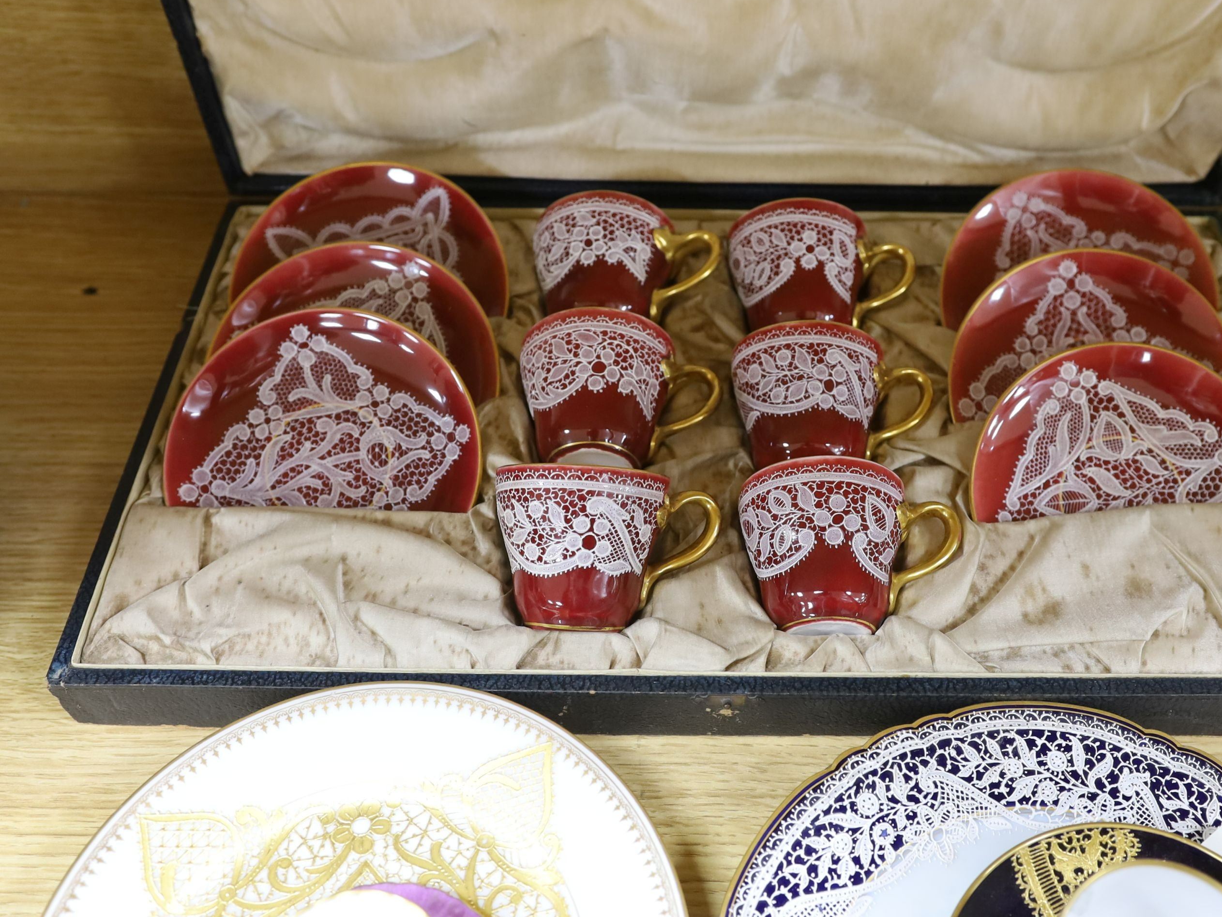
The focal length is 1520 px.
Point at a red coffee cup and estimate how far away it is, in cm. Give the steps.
Position in the image: (832, 541)
Endpoints: (742, 535), (957, 550)
Span in the image = sqrt((957 - 742)^2 + (550 - 535)^2) = 216 px
Physical span ≈ 7.1 cm
Distance = focal length * physical span / span in the image = 1520 * 7.1 / 216 = 50.0 cm
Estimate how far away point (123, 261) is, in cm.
64.8
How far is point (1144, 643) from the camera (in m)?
0.505
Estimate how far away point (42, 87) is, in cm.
63.8
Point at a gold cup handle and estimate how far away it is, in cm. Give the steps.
Position in the image: (942, 551)
Endpoints: (892, 612), (945, 503)
Span in the image = sqrt((945 - 892)^2 + (612 - 503)^2) = 121 px
Physical span ≈ 4.1 cm
Distance = focal length * physical span / span in the image = 1520 * 4.1 / 121 = 51.5 cm
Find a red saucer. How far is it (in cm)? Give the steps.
Position in the image: (325, 420)
Endpoints: (172, 422), (474, 420)
Span in the image = sqrt((474 - 172)^2 + (422 - 420)^2) = 302 px
Physical span ≈ 10.9 cm
Distance = focal length * physical span / span in the image = 1520 * 10.9 / 302 = 54.9 cm
